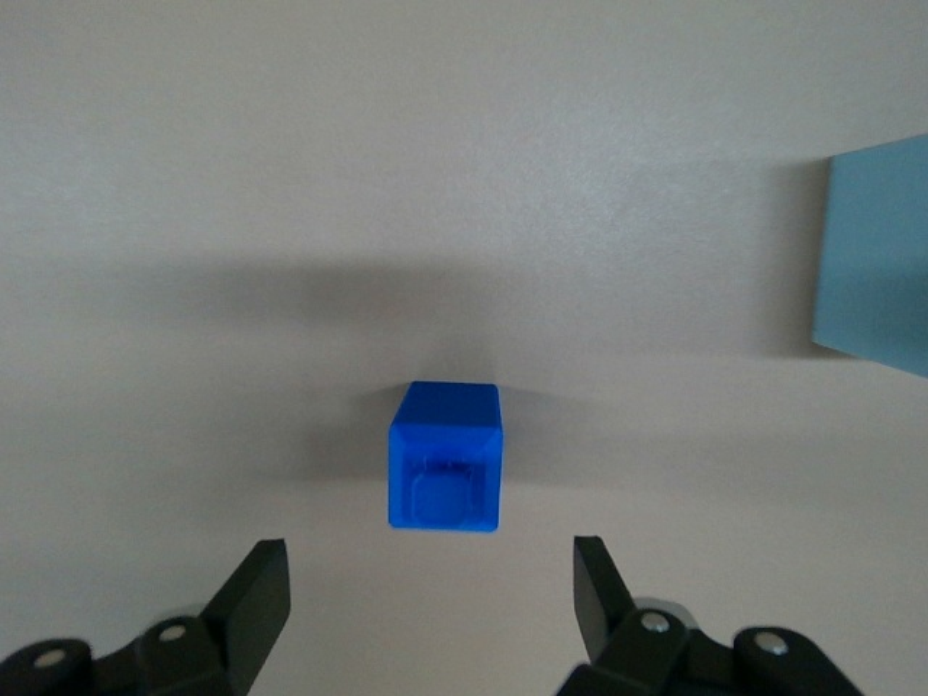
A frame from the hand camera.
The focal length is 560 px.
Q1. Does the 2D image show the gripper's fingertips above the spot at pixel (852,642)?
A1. Yes

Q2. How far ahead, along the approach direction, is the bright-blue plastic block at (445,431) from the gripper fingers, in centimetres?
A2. 7.7

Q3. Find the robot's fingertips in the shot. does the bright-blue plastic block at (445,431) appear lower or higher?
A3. Higher

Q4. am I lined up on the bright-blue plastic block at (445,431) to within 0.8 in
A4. Yes

